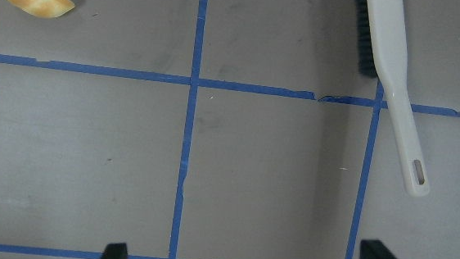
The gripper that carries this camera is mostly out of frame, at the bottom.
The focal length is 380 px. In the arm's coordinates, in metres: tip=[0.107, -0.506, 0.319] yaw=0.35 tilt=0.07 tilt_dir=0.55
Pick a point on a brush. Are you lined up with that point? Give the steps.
Brush: pixel (389, 55)
Going straight down, the gripper lands at: (207, 138)
Gap right in the image ~ 0.206 m
Gap up in the image ~ 0.098 m
Image right, in the arm's axes = (cos(yaw), sin(yaw)) = (cos(0.35), sin(0.35)) = (0.939, 0.343)
Image up, in the arm's axes = (-sin(yaw), cos(yaw)) = (-0.343, 0.939)
Move = gap right * image right + gap up * image up = 0.206 * (0.939, 0.343) + 0.098 * (-0.343, 0.939) = (0.160, 0.163) m
New position = tip + move = (0.107, -0.506) + (0.160, 0.163) = (0.267, -0.343) m
Distance to move = sqrt(0.160**2 + 0.163**2) = 0.228 m
Lined up (within 0.02 m)? 0.228 >= 0.02, so no
